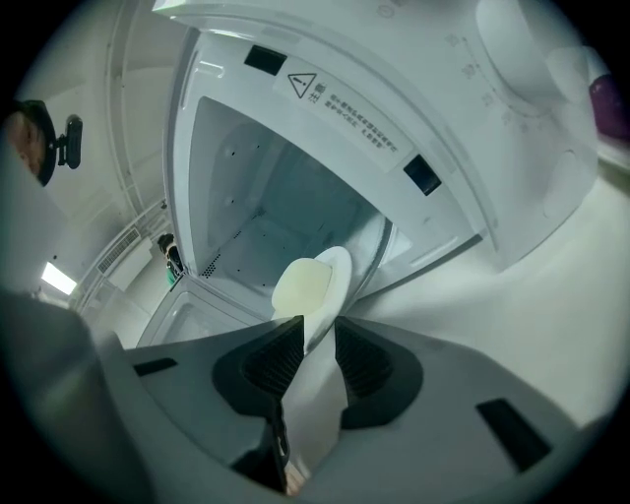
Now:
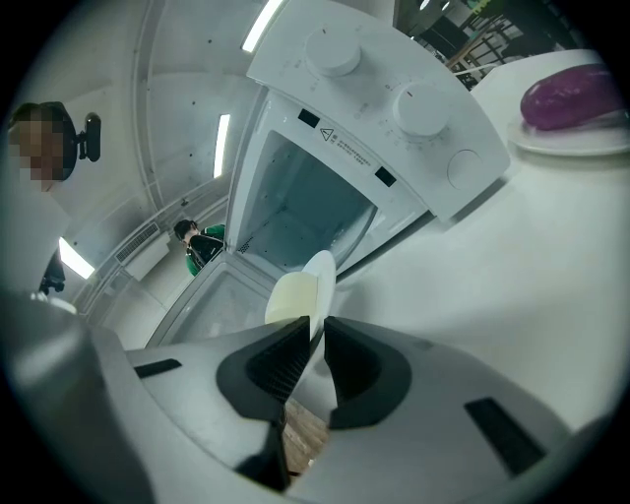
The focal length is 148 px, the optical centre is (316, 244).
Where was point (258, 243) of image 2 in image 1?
[227, 261]
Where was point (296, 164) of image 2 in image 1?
[271, 158]
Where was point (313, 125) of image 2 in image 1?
[274, 71]
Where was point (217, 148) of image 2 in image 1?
hidden
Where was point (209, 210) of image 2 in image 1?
hidden
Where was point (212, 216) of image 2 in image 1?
hidden
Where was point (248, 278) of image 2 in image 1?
[217, 309]
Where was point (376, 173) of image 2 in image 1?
[406, 168]
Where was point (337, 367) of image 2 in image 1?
on the gripper
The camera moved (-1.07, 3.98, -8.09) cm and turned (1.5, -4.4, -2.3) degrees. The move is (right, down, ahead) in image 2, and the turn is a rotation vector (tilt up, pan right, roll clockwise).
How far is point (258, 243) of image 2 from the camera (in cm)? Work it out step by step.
In image 1: (227, 261)
Lens distortion: too large to triangulate
Depth ≈ 37.8 cm
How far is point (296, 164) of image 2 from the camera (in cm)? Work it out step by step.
In image 1: (271, 158)
Lens distortion: too large to triangulate
Depth ≈ 36.8 cm
